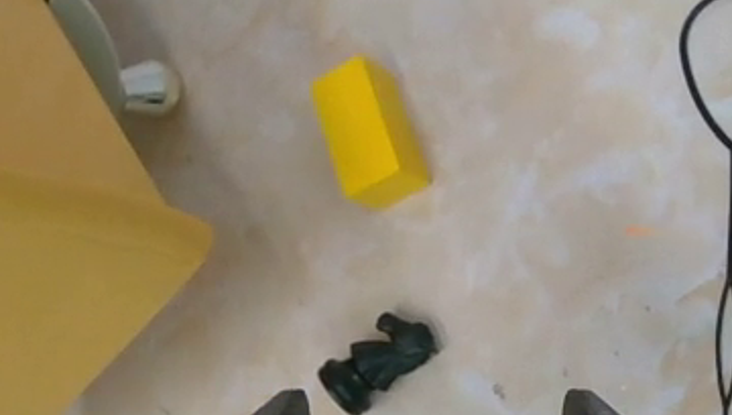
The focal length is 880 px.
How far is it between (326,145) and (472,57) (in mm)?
71

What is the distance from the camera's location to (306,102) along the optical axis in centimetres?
37.7

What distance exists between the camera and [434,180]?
0.338 m

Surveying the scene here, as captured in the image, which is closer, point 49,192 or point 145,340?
point 49,192

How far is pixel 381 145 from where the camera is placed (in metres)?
0.323

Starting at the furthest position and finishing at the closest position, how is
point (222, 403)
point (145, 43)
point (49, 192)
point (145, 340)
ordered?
point (145, 43) > point (145, 340) > point (222, 403) > point (49, 192)

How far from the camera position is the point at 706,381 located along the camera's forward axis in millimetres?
271

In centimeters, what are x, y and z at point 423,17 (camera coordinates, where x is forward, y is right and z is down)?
(35.4, 2.4, -7.4)

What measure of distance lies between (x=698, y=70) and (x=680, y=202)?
0.046m

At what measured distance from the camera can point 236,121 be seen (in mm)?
394

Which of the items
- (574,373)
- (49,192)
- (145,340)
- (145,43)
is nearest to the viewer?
(49,192)

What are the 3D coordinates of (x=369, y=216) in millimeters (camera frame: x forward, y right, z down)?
(350, 2, 4)

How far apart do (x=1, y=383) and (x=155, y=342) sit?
0.472 feet

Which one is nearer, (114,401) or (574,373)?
(574,373)

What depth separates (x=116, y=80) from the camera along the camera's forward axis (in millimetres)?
374

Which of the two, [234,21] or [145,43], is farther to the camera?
[145,43]

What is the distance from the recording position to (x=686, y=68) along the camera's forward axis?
0.965 feet

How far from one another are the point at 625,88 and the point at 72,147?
0.181 m

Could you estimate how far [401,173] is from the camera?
0.321 metres

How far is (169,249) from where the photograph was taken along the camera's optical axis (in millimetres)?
251

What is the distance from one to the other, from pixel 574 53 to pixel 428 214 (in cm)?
8.0

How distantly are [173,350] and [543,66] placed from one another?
19.9 centimetres

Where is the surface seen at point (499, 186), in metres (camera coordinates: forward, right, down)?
(0.323, 0.050, -0.008)
